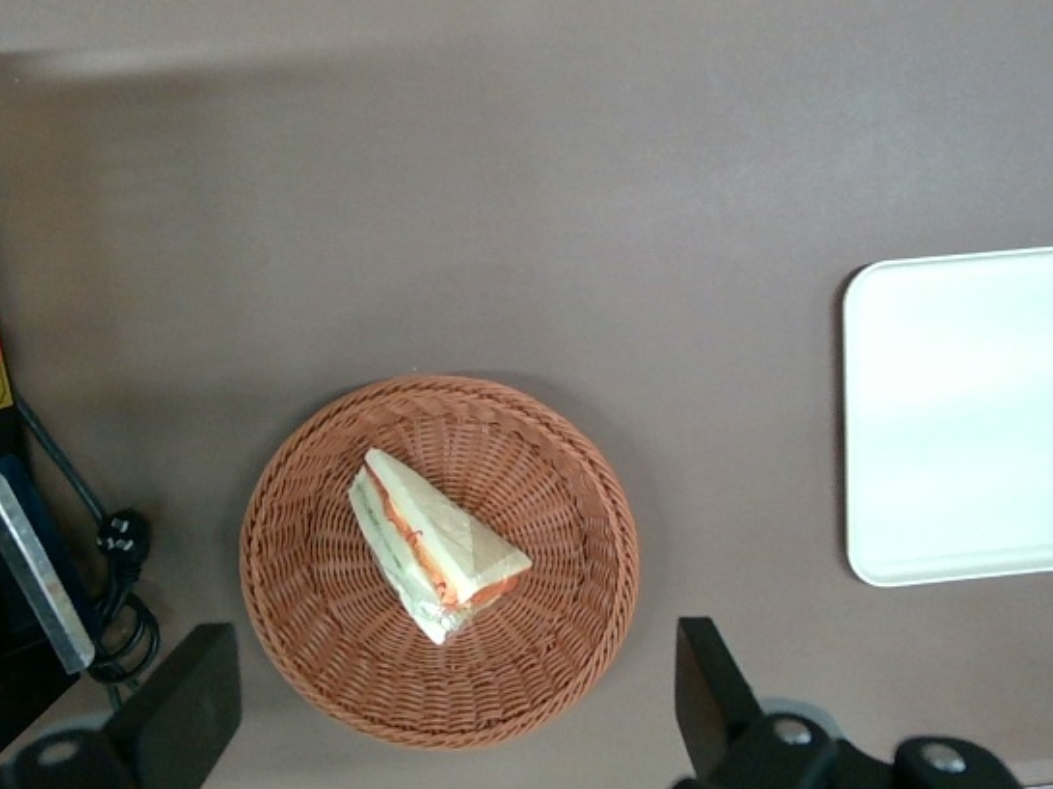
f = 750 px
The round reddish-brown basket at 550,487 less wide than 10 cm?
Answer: no
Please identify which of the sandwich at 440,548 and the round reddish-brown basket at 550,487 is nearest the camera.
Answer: sandwich
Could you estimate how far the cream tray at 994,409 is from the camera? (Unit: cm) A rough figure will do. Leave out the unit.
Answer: 59
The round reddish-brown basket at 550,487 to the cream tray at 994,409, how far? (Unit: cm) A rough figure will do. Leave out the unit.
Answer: 36
